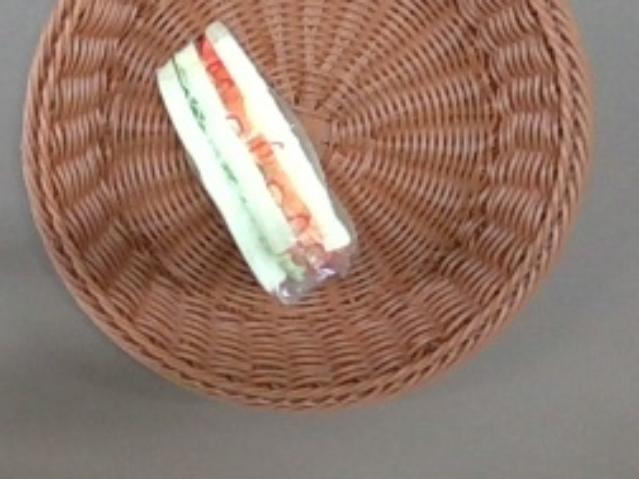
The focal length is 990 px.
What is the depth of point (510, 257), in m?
0.53
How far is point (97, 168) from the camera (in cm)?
55.8
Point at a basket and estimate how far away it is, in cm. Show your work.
Pixel: (396, 11)
Edge pixels: (37, 59), (578, 194)
Size in the image = √((578 - 37)² + (194 - 59)²) = 558 px
Real size ≈ 29.0 cm
Distance from the camera = focal length · real size / size in the image = 990 · 29.0 / 558 = 51.5 cm
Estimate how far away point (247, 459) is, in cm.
61.4
